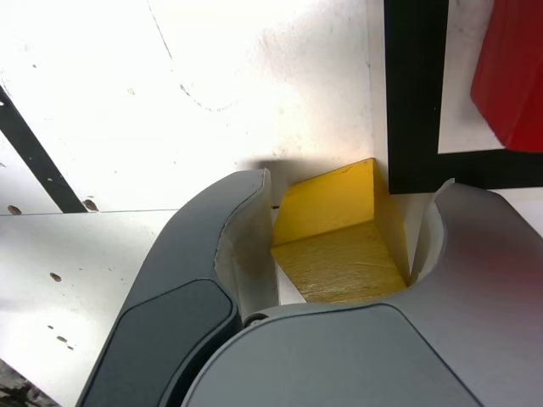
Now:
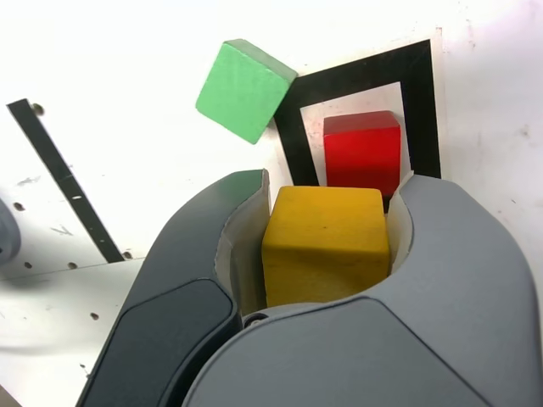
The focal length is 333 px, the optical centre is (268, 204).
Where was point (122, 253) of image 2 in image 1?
[82, 201]
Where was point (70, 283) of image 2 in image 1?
[16, 234]
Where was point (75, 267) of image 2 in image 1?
[19, 213]
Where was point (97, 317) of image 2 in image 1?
[59, 278]
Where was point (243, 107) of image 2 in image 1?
out of view
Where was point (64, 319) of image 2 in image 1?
[18, 275]
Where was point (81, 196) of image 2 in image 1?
[6, 103]
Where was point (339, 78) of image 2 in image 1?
out of view
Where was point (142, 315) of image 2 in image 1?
on the gripper
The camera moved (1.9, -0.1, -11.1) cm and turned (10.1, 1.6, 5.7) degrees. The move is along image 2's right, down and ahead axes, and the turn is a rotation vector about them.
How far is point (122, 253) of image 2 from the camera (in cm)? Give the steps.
Same point in image 1: (82, 201)
Lens distortion: small
Corrected for the turn = (82, 201) rotated by (-10.1, -1.6, -5.7) degrees = (69, 280)
Shift in x = 69 - 122 = -53 px
Pixels from centre = 69 - 268 = -199 px
Depth = (focal length · move right - pixels from centre · move ahead) / shift = (333 · 1.9 - (-199) · (-11.1)) / (-53) = (632.7 - 2208.9) / (-53) = -1576.2 / (-53) = 29.7 cm
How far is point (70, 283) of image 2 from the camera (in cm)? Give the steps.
Same point in image 1: (16, 234)
Lens distortion: small
Corrected for the turn = (16, 234) rotated by (-10.1, -1.6, -5.7) degrees = (-2, 323)
Shift in x = -2 - 70 = -72 px
Pixels from centre = -2 - 268 = -270 px
Depth = (focal length · move right - pixels from centre · move ahead) / shift = (333 · 1.9 - (-270) · (-11.1)) / (-72) = (632.7 - 2997) / (-72) = -2364.3 / (-72) = 32.8 cm
